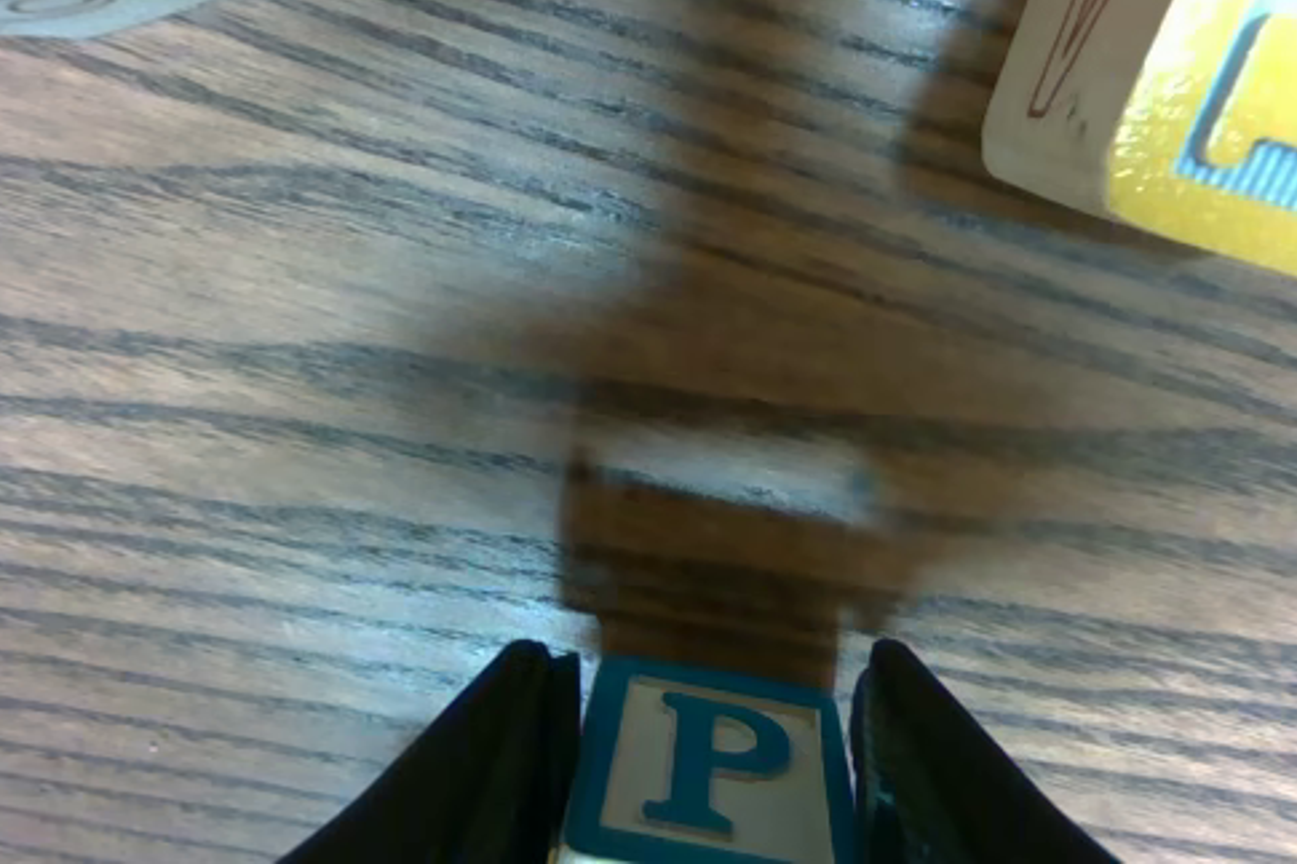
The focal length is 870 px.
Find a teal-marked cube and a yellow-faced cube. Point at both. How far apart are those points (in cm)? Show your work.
Teal-marked cube: at (715, 766), depth ~ 8.8 cm
Yellow-faced cube: at (1266, 97), depth ~ 5.5 cm
Offset across the image ~ 6.6 cm
Depth offset = 8.8 - 5.5 = 3.3 cm
Distance = sqrt(offset across the image**2 + depth offset**2) = sqrt(6.6**2 + 3.3**2) = 7.4 cm
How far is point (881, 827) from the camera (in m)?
0.082
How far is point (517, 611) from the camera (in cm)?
10.6
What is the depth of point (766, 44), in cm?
8.4
